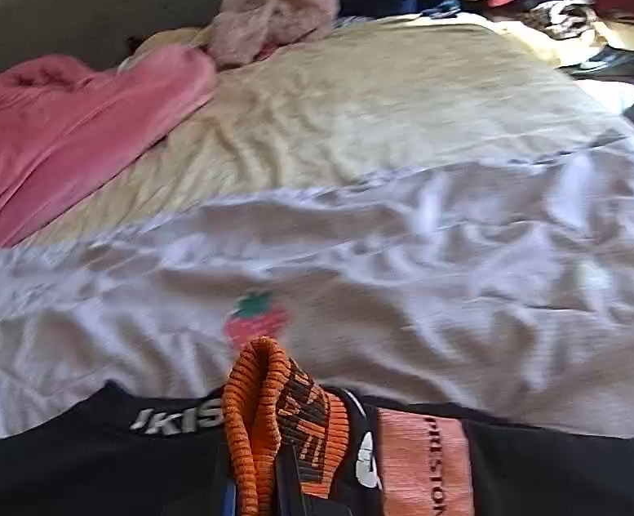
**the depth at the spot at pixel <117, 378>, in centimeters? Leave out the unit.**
38.1

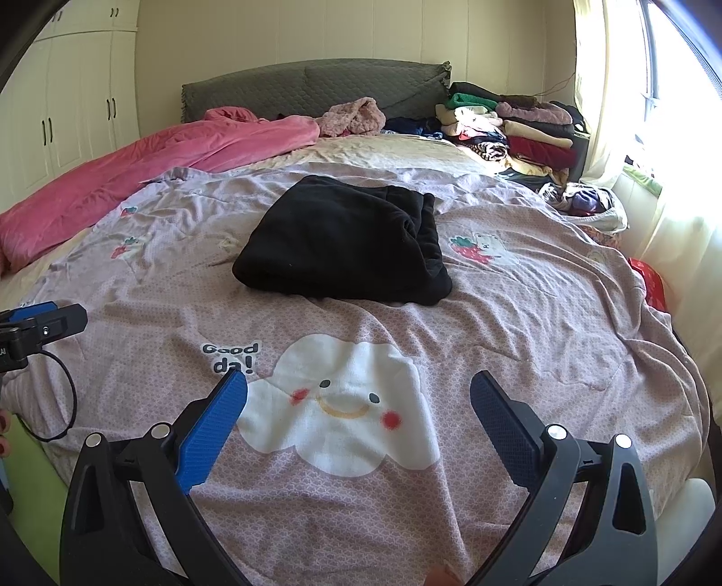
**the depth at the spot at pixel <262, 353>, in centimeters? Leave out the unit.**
20.0

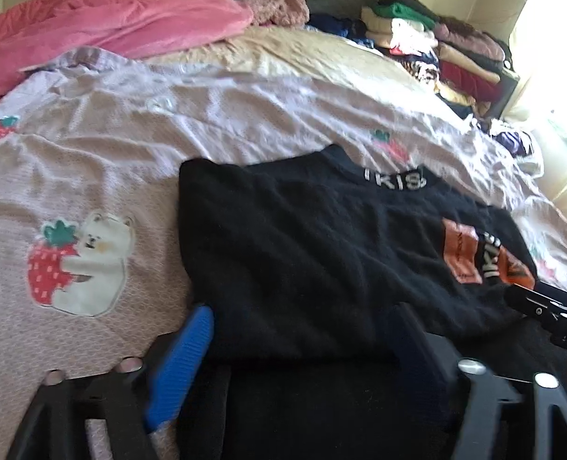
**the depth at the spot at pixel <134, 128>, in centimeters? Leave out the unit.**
26.3

